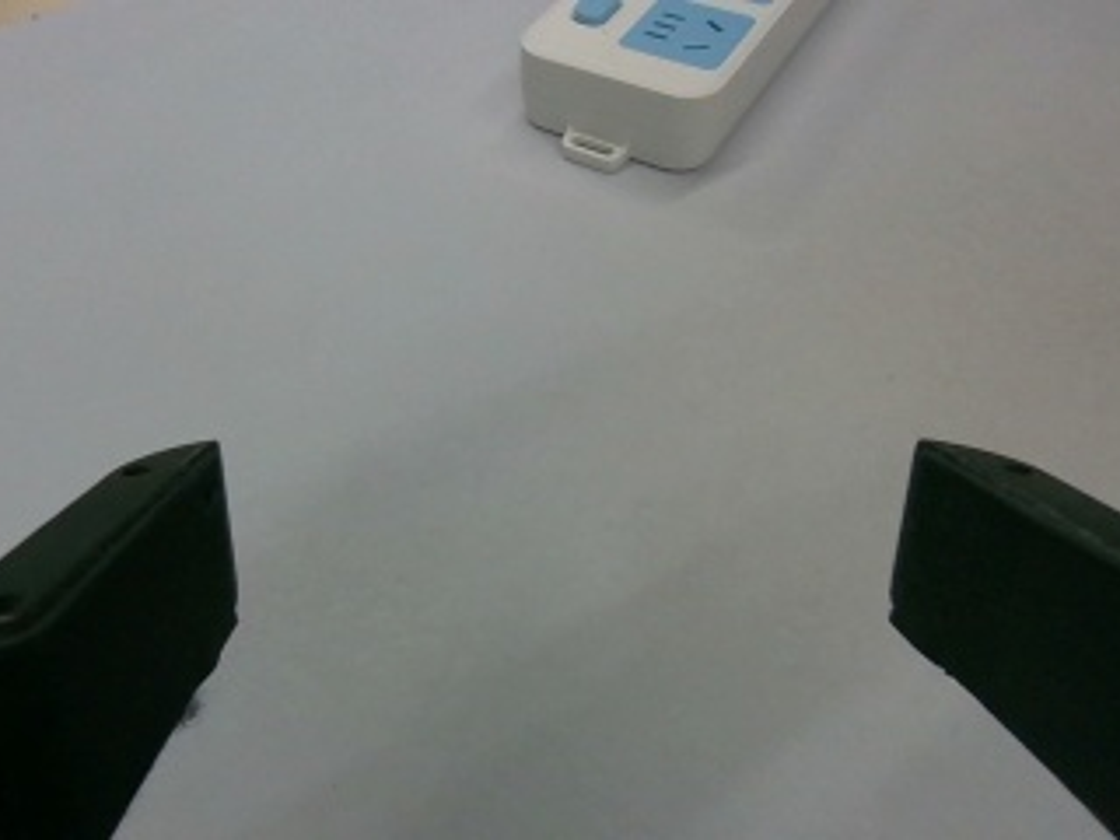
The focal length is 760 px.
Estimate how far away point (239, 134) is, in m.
0.28
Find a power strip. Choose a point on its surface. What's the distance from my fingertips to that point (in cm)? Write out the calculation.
Where the fingertips would meet: at (568, 470), depth ≈ 11.4 cm
Power strip: at (645, 71), depth ≈ 23.5 cm
Ahead = object depth − fingertip depth = 23.5 − 11.4 = 12.1 cm
Right of the fingertips ≈ 3.4 cm
Down from the fingertips ≈ -11.6 cm
Total distance = √(ahead² + right² + down²) = √(12.1² + 3.4² + (-11.6)²) = 17.1 cm
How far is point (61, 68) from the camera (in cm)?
31.4
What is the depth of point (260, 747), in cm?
15.6
